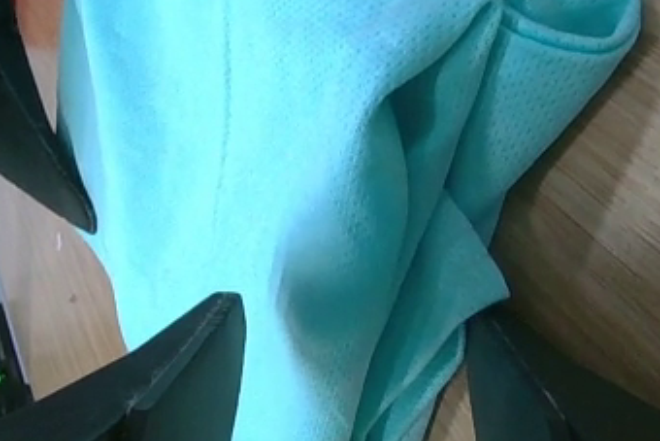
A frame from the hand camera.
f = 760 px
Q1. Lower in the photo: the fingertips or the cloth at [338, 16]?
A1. the fingertips

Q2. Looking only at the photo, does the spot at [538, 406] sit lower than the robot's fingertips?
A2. yes

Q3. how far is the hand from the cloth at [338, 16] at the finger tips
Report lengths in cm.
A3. about 5.6 cm

